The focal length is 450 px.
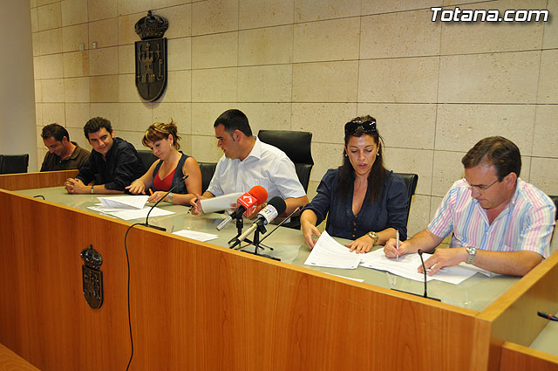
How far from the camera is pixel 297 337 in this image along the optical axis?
129cm

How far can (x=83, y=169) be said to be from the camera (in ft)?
12.1

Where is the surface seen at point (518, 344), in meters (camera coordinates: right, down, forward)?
(0.59, 0.39, 1.11)

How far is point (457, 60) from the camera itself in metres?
3.21

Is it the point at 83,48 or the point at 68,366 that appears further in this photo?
the point at 83,48

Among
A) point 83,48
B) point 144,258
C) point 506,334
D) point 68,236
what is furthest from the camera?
point 83,48

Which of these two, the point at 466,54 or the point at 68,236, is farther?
the point at 466,54

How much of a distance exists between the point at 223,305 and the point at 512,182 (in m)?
1.13

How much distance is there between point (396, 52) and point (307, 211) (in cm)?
185

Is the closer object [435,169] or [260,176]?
[260,176]

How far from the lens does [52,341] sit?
2.29m

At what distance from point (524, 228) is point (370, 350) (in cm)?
88

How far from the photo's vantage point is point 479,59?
3121 millimetres

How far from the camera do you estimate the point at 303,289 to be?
1.25 meters

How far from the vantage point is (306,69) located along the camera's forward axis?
157 inches

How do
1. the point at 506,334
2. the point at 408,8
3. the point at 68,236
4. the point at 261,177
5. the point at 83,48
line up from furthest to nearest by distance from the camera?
the point at 83,48 > the point at 408,8 > the point at 261,177 > the point at 68,236 > the point at 506,334

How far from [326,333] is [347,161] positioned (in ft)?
3.90

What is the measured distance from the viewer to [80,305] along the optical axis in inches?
82.3

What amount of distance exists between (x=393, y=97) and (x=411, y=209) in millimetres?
906

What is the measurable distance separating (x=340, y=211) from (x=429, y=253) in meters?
0.53

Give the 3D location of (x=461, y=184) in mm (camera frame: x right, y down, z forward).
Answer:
(785, -4, 1918)

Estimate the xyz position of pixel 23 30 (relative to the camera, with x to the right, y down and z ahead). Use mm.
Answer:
(-3702, -2245, 6453)

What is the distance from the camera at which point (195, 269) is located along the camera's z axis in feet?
5.03
